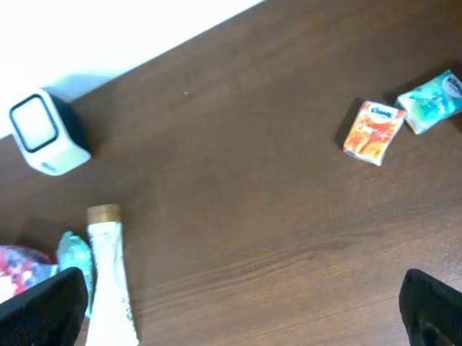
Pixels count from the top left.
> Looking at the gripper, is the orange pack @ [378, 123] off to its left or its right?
Right, no doubt.
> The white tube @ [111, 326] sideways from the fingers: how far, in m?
It comes to 0.186 meters to the left.
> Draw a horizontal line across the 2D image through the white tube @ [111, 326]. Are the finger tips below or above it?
The finger tips appear above the white tube @ [111, 326] in the 2D image.
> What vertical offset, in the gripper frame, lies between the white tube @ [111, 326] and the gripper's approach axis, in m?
Around 0.315 meters down, I think.
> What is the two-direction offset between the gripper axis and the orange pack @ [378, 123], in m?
You'd move 0.177 meters to the right and 0.038 meters down.
